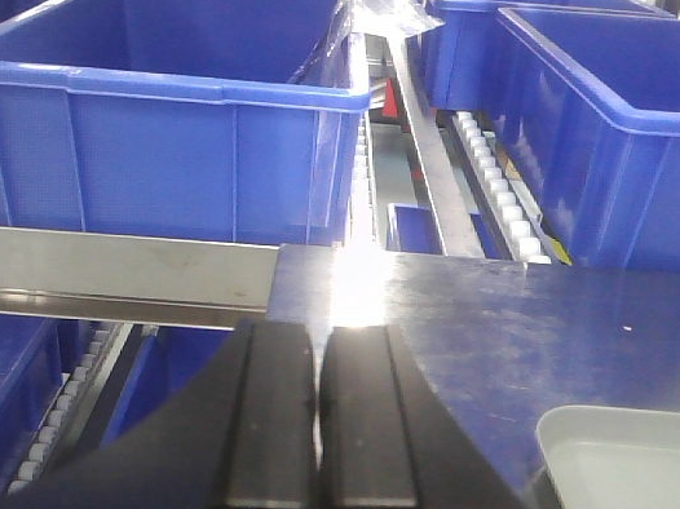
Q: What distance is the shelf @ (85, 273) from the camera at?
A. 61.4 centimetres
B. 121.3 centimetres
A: A.
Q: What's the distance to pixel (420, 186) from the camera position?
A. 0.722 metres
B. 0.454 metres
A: A.
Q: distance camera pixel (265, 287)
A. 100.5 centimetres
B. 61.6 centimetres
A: B.
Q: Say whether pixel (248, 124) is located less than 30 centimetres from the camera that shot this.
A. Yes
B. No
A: B.
